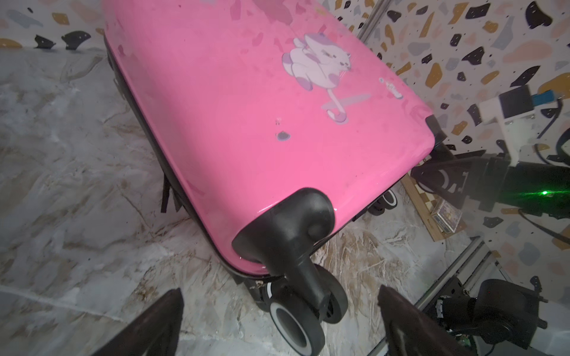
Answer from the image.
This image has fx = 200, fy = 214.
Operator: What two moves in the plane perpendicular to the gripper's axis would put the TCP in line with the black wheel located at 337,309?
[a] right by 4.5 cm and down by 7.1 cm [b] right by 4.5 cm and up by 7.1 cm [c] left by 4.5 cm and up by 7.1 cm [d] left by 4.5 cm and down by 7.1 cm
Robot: a
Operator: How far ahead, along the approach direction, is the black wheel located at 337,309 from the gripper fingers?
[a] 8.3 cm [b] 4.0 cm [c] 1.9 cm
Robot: b
